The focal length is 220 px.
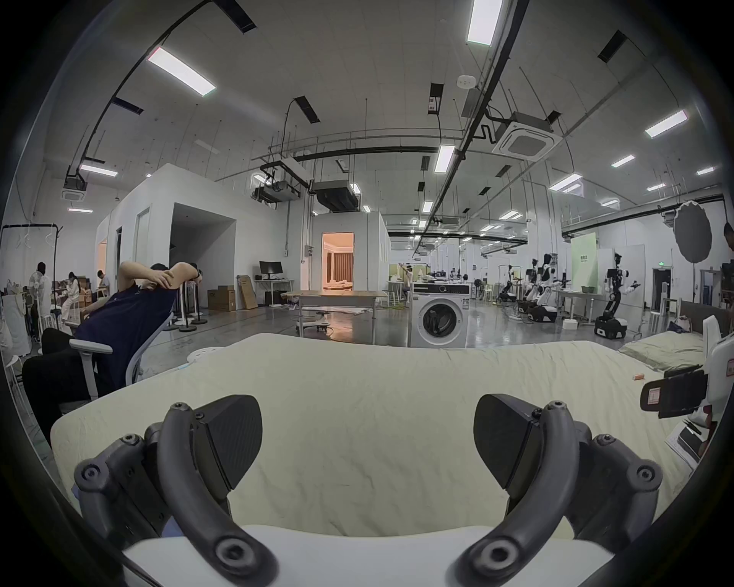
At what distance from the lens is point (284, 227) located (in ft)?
21.262

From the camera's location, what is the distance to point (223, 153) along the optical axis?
531.7 centimetres

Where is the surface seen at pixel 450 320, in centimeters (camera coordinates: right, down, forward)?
(84.7, 26.6, 211.1)

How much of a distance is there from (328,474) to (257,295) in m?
6.085

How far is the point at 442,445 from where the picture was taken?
35.2cm

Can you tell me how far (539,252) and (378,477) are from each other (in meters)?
7.607

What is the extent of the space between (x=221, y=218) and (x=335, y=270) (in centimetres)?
414.8

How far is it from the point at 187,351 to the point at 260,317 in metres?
2.286

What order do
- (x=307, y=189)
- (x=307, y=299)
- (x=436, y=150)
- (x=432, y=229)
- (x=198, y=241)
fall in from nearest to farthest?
(x=307, y=299) → (x=436, y=150) → (x=198, y=241) → (x=307, y=189) → (x=432, y=229)

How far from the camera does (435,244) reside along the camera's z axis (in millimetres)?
7812

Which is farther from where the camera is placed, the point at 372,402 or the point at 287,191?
the point at 287,191

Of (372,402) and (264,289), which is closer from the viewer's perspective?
(372,402)

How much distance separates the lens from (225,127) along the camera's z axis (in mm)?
4071

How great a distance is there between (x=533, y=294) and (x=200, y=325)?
24.080 ft

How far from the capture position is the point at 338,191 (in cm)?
550.4

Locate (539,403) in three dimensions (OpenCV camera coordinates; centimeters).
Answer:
(47.6, 30.2, 42.2)

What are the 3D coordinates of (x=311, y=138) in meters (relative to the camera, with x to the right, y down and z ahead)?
(-1.693, -4.693, 5.296)

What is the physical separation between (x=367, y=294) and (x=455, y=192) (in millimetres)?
8147

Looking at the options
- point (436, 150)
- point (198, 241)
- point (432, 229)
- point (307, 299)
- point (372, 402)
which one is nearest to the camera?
point (372, 402)

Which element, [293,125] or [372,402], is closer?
[372,402]

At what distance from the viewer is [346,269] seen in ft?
24.250

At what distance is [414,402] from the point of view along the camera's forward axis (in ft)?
1.707

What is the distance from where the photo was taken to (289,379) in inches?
24.27
